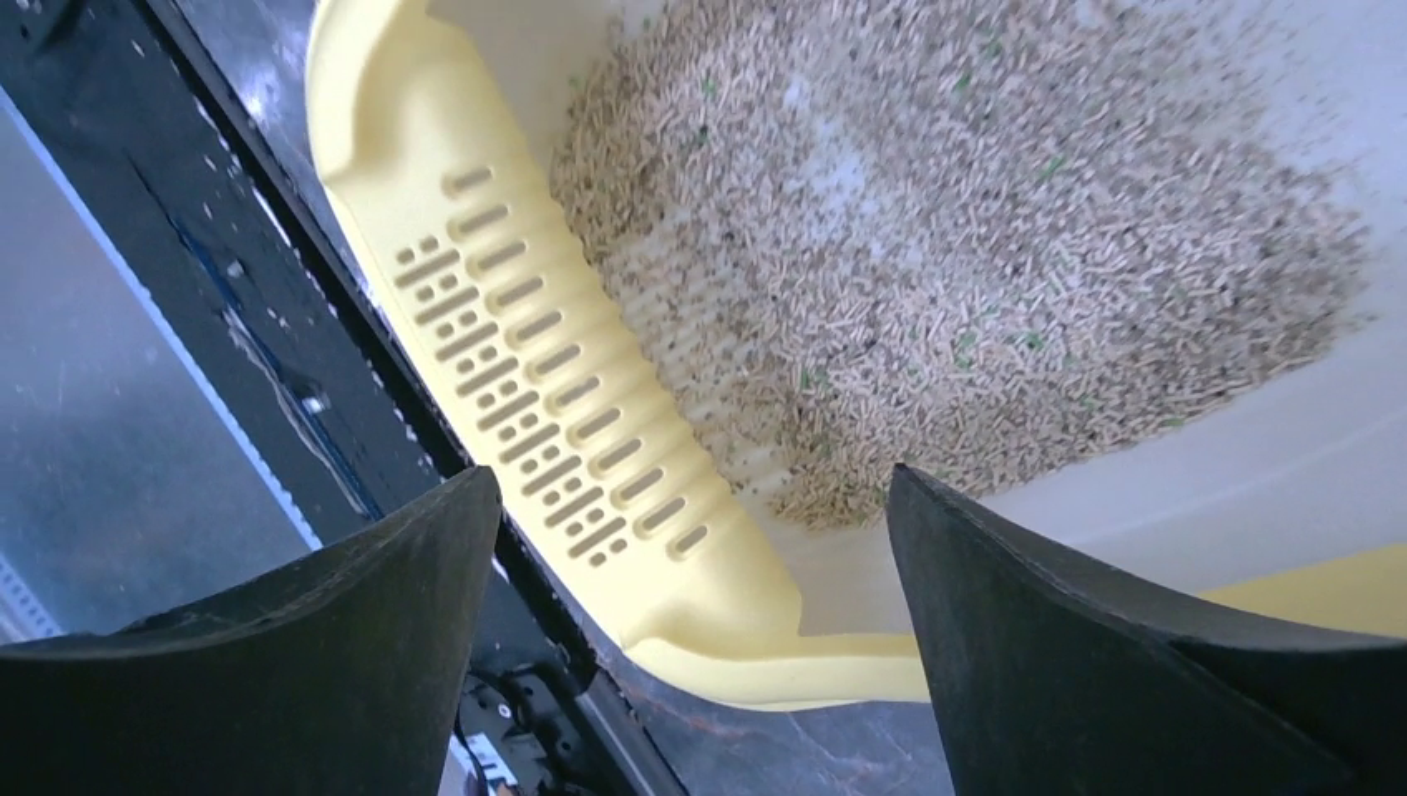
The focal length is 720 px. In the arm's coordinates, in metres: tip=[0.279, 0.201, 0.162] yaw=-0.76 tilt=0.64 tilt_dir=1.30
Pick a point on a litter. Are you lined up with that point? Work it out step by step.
Litter: at (929, 249)
Where the gripper would land if it went straight down: (818, 327)
Gap right in the picture: about 0.040 m
Gap up in the picture: about 0.032 m
Picture right, in the arm's axes = (cos(yaw), sin(yaw)) = (cos(-0.76), sin(-0.76)) = (0.725, -0.689)
Picture up, in the arm's axes = (-sin(yaw), cos(yaw)) = (0.689, 0.725)
Move = gap right * picture right + gap up * picture up = 0.040 * (0.725, -0.689) + 0.032 * (0.689, 0.725) = (0.051, -0.004) m
Goal = tip + move = (0.279, 0.201) + (0.051, -0.004) = (0.330, 0.197) m
Length of the move = sqrt(0.051^2 + (-0.004)^2) = 0.051 m
Lined up (within 0.02 m)? 0.051 >= 0.02, so no
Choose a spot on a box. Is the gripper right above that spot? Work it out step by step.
Box: at (357, 116)
Where the gripper would land if it went straight down: (818, 327)
Gap right in the picture: about -0.118 m
Gap up in the picture: about 0.076 m
Picture right, in the arm's axes = (cos(yaw), sin(yaw)) = (cos(-0.76), sin(-0.76)) = (0.725, -0.689)
Picture up, in the arm's axes = (-sin(yaw), cos(yaw)) = (0.689, 0.725)
Move = gap right * picture right + gap up * picture up = -0.118 * (0.725, -0.689) + 0.076 * (0.689, 0.725) = (-0.033, 0.136) m
Goal = tip + move = (0.279, 0.201) + (-0.033, 0.136) = (0.246, 0.337) m
Length of the move = sqrt((-0.033)^2 + 0.136^2) = 0.140 m
Lined up (within 0.02 m)? 0.140 >= 0.02, so no
